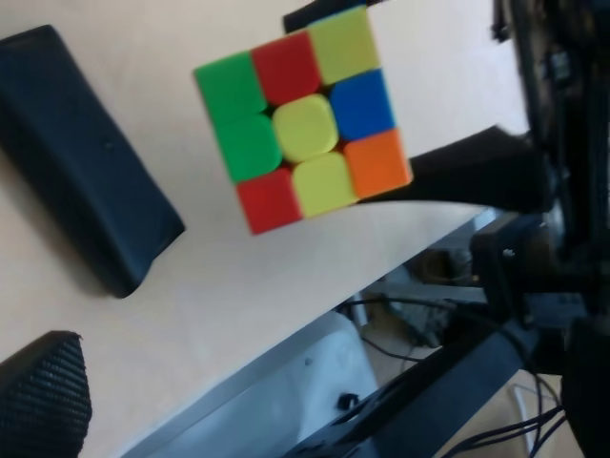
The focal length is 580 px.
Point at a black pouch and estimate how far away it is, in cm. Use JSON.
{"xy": [60, 137], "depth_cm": 36.1}
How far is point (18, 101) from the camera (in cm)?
34.7
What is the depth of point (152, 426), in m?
0.42
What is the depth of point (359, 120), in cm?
18.6
